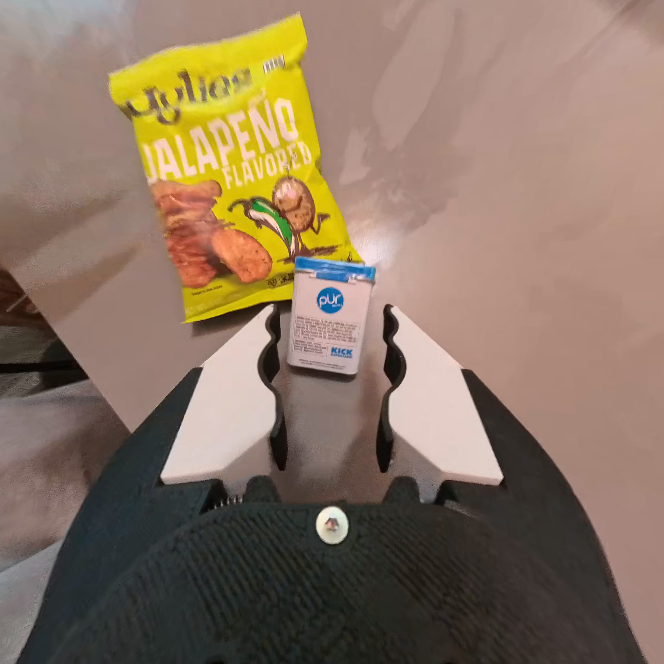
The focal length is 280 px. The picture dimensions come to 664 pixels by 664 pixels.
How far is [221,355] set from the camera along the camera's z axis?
0.316 feet

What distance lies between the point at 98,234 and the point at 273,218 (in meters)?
0.160

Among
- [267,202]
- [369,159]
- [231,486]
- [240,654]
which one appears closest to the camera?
[240,654]

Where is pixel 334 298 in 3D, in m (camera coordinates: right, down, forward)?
(0.002, -0.021, 0.177)

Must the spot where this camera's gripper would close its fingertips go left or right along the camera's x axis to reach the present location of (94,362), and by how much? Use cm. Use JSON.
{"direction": "left", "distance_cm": 18.5}

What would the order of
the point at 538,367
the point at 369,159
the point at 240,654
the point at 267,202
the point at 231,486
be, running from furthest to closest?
the point at 369,159
the point at 538,367
the point at 267,202
the point at 231,486
the point at 240,654

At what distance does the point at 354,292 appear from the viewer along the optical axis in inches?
6.90

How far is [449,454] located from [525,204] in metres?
0.235

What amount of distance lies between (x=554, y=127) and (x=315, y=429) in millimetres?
304

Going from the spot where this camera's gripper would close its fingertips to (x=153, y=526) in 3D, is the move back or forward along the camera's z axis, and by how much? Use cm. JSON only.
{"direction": "back", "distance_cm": 10.0}

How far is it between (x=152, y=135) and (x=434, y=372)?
22.8 cm

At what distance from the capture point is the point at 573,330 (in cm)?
20.6

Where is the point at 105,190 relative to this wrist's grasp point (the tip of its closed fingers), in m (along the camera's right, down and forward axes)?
(-0.189, -0.103, 0.079)

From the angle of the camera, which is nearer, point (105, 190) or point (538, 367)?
point (538, 367)

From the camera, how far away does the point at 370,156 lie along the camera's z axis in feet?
0.745

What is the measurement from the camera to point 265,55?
19.1cm

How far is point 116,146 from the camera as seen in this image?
236 mm

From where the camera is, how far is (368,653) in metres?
0.037

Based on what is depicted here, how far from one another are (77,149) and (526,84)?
37.8cm

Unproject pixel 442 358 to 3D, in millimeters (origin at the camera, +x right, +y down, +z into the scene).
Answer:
(38, 9, 96)

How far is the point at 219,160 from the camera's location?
18.4 cm

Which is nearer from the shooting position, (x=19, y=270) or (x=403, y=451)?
(x=403, y=451)

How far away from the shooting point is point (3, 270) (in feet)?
2.280

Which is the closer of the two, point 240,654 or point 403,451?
point 240,654

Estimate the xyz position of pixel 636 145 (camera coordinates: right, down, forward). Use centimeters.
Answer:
(24.0, -14.7, 21.9)

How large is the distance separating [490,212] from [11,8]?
18.29 inches

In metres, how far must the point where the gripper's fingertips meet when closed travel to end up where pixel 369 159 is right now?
0.149
